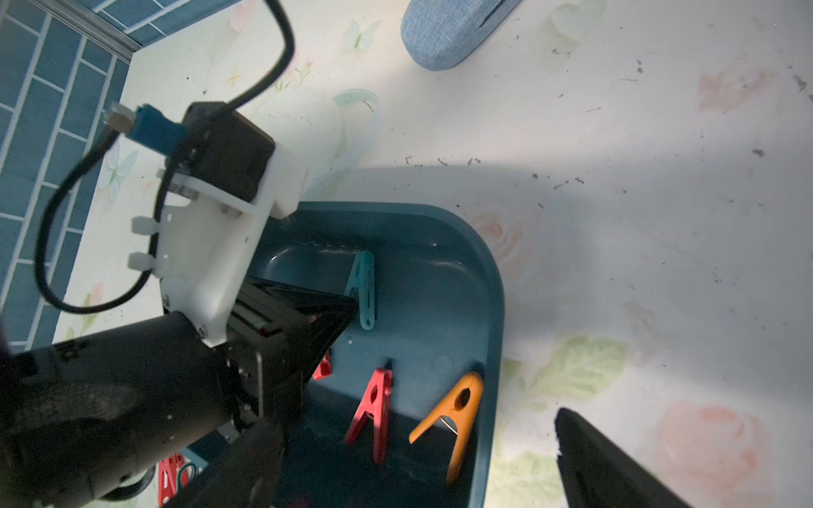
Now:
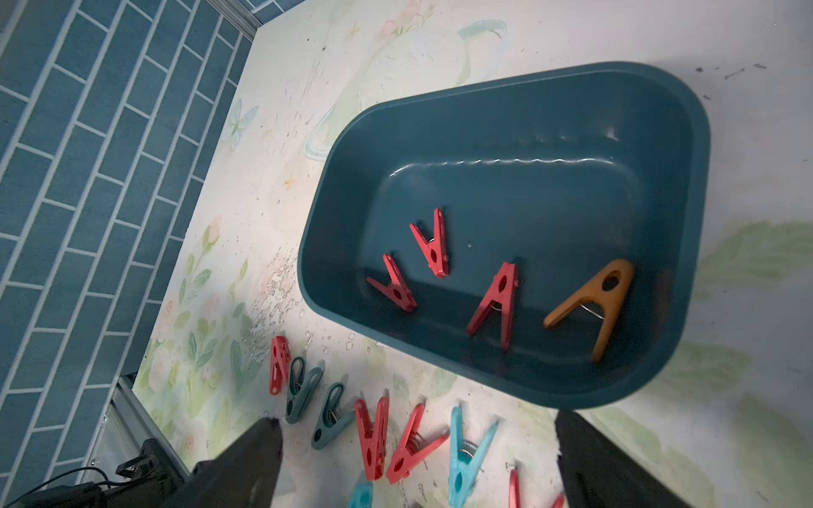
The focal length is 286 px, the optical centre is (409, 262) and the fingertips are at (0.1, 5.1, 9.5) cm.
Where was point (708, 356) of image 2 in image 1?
[544, 467]
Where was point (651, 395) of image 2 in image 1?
[502, 502]
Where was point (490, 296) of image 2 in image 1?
[363, 406]
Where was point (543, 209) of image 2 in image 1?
[410, 310]
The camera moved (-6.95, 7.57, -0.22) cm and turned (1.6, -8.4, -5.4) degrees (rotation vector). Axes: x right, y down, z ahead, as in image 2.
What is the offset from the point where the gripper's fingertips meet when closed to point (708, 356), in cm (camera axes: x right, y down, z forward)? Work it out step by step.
In image 1: (544, 467)
Lens distortion: small
Without the rotation = (544, 467) rotated by (-1.6, 8.4, 5.4) degrees = (580, 512)
Shift in y = 512 − 356 = 156 px
Pixels from centre = 512 − 262 = 250 px
Depth = (focal length × move down − pixels from centre × move ahead) ÷ shift = (286 × 7.57 − 250 × (-0.22)) ÷ 156 = (2165.02 − (-55)) ÷ 156 = 2220.02 ÷ 156 = 14.2 cm
Right of the camera ≈ 14.9 cm
Down from the camera ≈ 4.3 cm
From the fingertips = (right, down, depth) − fingertips = (14.9, 4.3, 14.2) − (0.1, 5.1, 9.5) = (14.8, -0.8, 4.7) cm
Between the fingers? no
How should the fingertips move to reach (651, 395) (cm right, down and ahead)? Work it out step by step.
In image 1: (502, 502)
Lens distortion: small
Without the rotation = (502, 502) rotated by (-1.6, 8.4, 5.4) degrees = (528, 541)
Shift in y = 541 − 395 = 146 px
Pixels from centre = 541 − 262 = 279 px
Depth = (focal length × move down − pixels from centre × move ahead) ÷ shift = (286 × 7.57 − 279 × (-0.22)) ÷ 146 = (2165.02 − (-61.38)) ÷ 146 = 2226.4 ÷ 146 = 15.2 cm
Right of the camera ≈ 12.8 cm
Down from the camera ≈ 6.6 cm
From the fingertips = (right, down, depth) − fingertips = (12.8, 6.6, 15.2) − (0.1, 5.1, 9.5) = (12.7, 1.5, 5.7) cm
Between the fingers? no
